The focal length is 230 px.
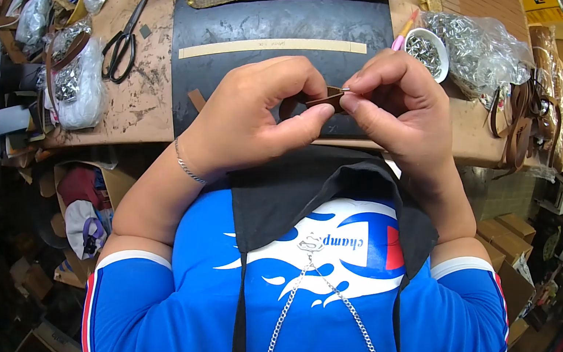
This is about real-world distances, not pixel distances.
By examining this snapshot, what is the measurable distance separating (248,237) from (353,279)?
0.094m

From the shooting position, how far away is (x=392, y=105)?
169 mm

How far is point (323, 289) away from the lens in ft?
0.549

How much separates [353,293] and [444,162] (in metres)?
0.132

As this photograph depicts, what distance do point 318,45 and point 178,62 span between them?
243 millimetres

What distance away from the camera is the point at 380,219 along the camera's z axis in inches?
7.65

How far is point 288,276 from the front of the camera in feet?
0.560

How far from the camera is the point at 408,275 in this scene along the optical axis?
157 millimetres

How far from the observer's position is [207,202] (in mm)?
215

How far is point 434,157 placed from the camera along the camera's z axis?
14.6 cm

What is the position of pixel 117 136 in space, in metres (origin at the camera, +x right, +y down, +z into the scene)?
(-0.352, -0.083, 0.384)

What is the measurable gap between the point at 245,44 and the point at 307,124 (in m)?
0.258

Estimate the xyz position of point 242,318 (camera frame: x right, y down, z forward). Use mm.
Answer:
(-29, 102, 137)

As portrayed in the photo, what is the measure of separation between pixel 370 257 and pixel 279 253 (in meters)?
0.080

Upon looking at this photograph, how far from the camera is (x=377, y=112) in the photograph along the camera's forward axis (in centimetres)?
14.8

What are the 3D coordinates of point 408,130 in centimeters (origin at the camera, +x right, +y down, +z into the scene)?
(9.3, -3.3, 14.4)

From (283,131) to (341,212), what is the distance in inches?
3.63

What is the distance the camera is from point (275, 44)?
1.061 feet
